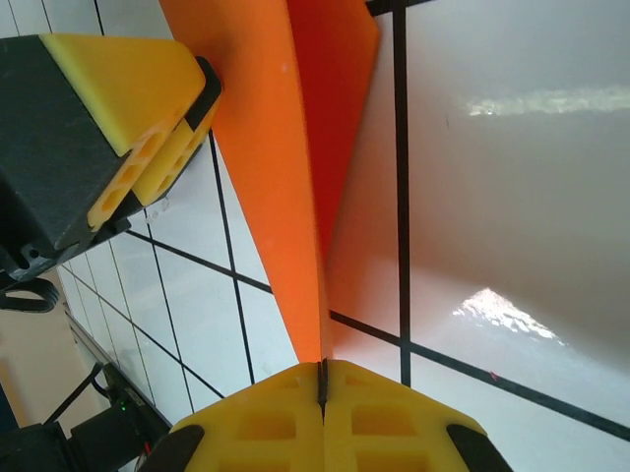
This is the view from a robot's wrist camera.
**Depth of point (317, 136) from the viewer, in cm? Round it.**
about 12 cm

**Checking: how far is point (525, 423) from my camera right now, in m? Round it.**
about 0.11 m

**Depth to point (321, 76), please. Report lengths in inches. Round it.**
about 4 in

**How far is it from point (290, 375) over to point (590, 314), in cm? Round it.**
about 7 cm

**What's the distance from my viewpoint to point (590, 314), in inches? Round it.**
about 3 in

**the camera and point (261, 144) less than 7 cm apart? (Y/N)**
N

